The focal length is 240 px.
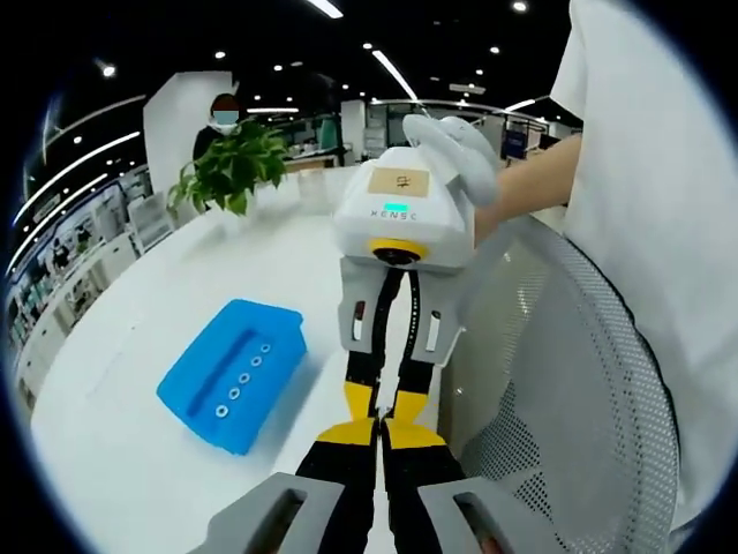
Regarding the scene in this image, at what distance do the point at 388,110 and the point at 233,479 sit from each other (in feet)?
19.078

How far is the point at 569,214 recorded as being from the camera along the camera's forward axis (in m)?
0.171

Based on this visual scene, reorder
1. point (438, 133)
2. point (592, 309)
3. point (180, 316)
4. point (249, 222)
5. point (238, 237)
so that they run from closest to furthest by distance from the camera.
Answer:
point (438, 133)
point (592, 309)
point (180, 316)
point (238, 237)
point (249, 222)

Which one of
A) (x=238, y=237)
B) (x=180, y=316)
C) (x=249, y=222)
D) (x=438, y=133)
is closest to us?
(x=438, y=133)

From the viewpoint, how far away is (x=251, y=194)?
1.852 feet

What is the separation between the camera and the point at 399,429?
9.6 cm

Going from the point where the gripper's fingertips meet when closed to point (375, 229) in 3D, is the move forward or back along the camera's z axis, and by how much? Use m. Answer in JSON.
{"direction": "back", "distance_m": 0.024}

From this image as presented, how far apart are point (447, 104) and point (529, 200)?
17.831ft

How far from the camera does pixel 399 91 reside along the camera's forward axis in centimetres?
361.3

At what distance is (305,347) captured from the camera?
0.275 meters

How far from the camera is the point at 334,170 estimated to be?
141.6 centimetres

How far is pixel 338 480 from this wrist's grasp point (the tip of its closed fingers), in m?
0.061

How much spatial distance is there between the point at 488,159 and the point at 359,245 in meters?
0.070

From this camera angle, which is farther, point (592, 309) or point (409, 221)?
point (592, 309)

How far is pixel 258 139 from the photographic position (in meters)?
0.503

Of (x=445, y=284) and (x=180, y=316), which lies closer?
(x=445, y=284)

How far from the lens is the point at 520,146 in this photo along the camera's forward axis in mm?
3136

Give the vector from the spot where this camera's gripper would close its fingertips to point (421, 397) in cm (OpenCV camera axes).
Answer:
(2.2, 0.6, 3.5)

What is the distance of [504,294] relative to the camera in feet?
0.808

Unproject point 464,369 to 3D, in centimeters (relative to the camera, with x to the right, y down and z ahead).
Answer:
(9.2, 7.8, 25.5)

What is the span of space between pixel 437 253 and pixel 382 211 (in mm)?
32

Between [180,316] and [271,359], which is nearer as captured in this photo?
[271,359]

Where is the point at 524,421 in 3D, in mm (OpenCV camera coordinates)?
(133, 114, 180)

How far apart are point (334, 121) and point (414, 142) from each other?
1.837 metres

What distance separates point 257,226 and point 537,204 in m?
0.712

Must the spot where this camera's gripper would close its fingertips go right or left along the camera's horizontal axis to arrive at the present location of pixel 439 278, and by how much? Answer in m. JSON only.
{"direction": "right", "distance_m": 0.032}

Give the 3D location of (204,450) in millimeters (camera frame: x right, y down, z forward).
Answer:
(-187, 158, 168)
